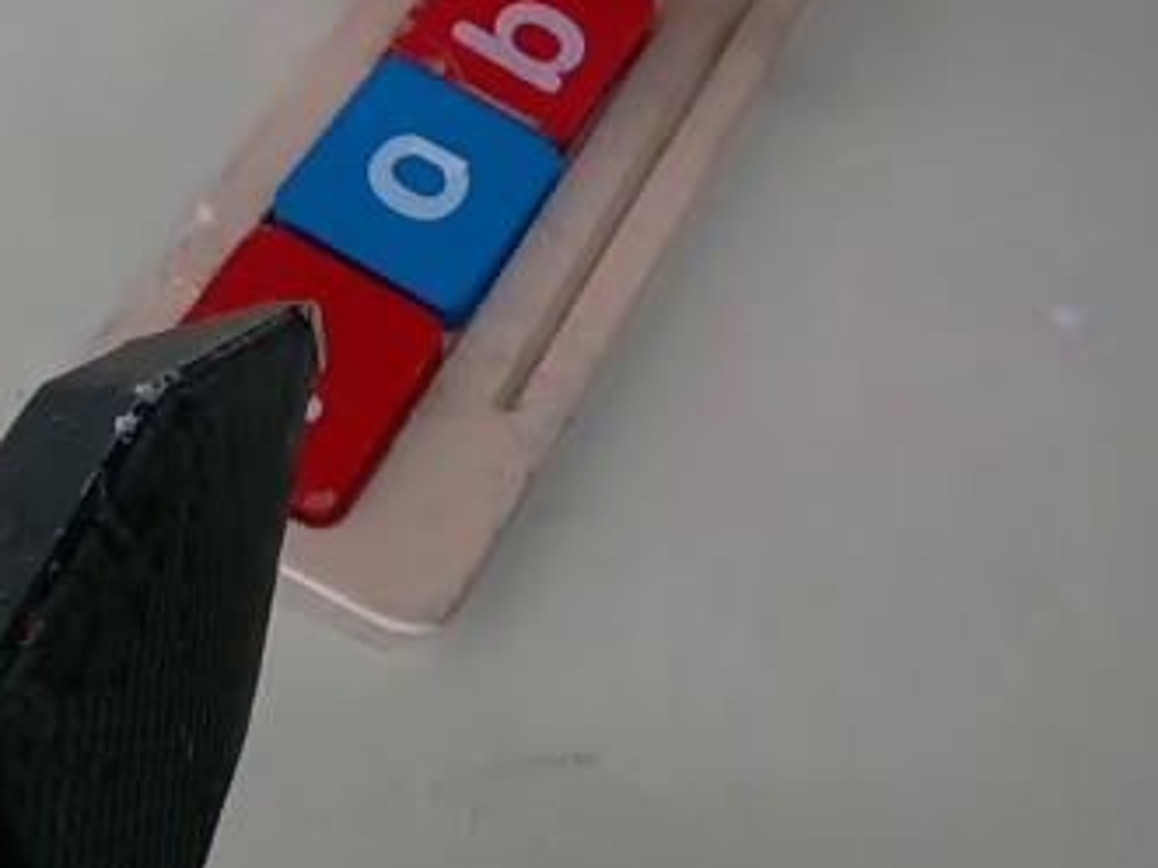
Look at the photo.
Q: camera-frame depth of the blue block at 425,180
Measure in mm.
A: 194
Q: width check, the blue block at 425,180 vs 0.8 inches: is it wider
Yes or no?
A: Yes.
